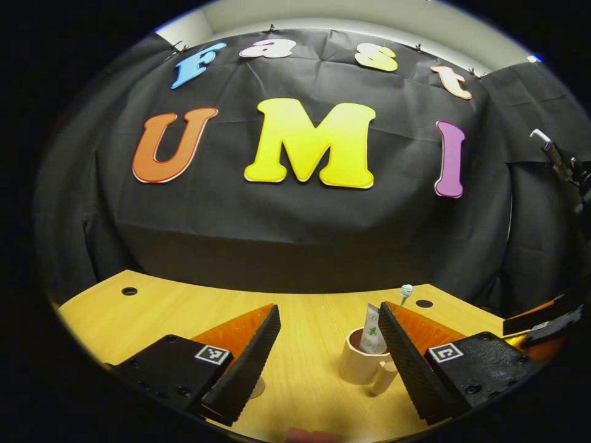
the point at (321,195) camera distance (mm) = 494
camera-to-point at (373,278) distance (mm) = 512
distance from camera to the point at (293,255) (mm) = 475
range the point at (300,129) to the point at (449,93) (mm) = 702
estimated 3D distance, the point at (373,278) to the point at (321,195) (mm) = 309
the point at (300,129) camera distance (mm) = 495
